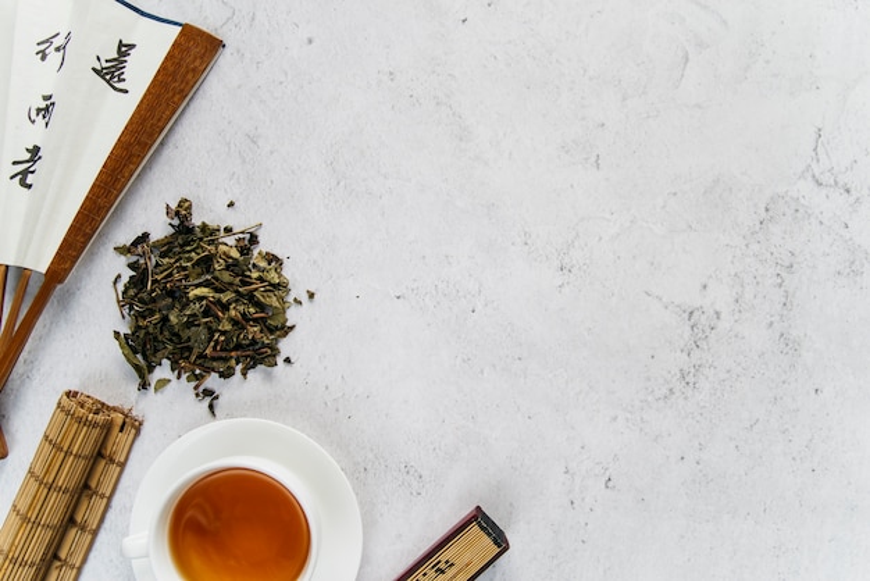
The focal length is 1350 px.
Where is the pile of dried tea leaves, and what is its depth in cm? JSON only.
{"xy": [202, 303], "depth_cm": 82.6}
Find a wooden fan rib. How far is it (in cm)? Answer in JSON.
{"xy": [138, 138], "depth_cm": 82.6}
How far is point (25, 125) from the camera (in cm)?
81.5
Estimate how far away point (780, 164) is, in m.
0.845
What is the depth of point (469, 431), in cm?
84.6
